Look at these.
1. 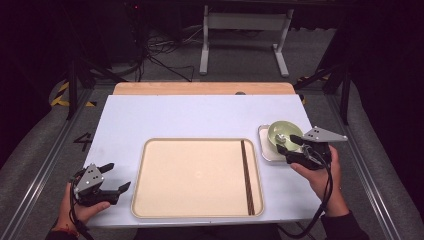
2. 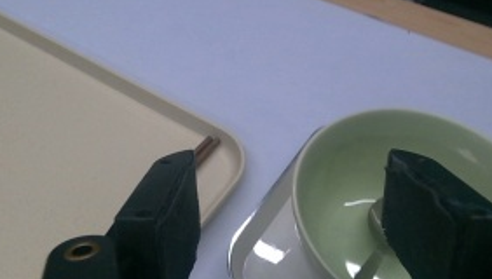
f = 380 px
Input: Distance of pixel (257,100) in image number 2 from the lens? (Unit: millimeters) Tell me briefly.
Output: Around 311 mm.
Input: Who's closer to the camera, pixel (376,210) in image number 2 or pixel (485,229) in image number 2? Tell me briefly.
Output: That's pixel (485,229) in image number 2.
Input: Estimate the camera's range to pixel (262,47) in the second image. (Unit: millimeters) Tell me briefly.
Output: Maybe 358 mm.
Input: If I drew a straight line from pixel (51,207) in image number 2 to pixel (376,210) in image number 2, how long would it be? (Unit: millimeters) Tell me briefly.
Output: Just about 199 mm.
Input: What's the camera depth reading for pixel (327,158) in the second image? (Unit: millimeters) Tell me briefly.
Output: Maybe 206 mm.
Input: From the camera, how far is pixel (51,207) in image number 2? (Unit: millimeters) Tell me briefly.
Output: It's about 238 mm away.
